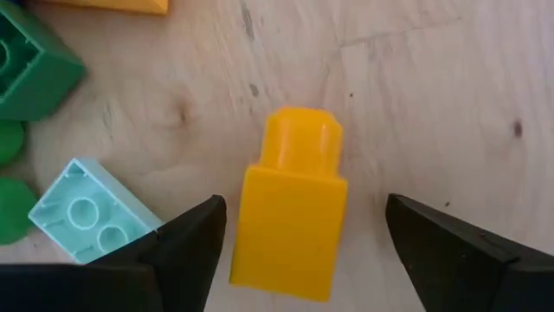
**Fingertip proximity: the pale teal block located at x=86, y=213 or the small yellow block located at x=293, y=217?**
The answer is the small yellow block.

